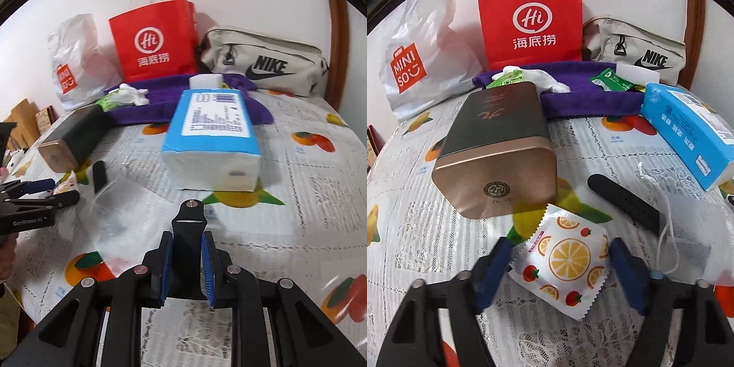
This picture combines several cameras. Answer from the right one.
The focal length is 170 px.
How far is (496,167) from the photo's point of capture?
9.7 centimetres

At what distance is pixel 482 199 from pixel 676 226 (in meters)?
0.159

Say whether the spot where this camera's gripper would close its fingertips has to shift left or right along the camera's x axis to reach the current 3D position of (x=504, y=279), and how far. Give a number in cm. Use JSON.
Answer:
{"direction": "left", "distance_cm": 3.9}

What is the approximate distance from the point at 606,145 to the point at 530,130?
0.370 ft

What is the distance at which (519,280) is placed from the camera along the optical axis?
101 mm

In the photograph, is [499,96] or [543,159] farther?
[499,96]

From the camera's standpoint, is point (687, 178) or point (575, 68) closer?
point (687, 178)

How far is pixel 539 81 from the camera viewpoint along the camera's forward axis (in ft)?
0.729

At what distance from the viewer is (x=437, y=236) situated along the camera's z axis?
4.87 inches

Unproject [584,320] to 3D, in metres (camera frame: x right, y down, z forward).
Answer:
(0.020, 0.086, 0.083)

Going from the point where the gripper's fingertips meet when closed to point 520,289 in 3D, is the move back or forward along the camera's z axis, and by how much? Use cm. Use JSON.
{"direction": "back", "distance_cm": 2.9}

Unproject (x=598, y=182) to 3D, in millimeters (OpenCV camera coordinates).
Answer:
(42, -1, 148)

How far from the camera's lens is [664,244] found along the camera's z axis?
0.110m

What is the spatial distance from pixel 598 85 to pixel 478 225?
319 mm

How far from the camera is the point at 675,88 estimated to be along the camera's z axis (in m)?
0.186

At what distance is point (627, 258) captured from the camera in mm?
81

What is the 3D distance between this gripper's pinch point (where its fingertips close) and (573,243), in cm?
1.9

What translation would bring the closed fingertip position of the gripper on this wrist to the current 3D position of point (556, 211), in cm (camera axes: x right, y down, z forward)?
(-0.2, -2.3, 0.2)

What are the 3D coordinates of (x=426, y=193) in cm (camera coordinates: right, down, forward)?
(-13.6, 0.8, 15.4)

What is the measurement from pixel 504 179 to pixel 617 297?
10.7cm

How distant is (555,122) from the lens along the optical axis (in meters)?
0.214

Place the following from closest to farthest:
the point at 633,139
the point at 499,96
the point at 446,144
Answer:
the point at 446,144 < the point at 499,96 < the point at 633,139

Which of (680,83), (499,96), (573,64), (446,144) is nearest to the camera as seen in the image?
(446,144)

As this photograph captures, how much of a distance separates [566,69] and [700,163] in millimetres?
334

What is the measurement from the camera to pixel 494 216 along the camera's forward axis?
135 mm

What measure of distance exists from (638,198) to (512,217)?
106mm

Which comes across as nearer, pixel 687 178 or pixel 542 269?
pixel 542 269
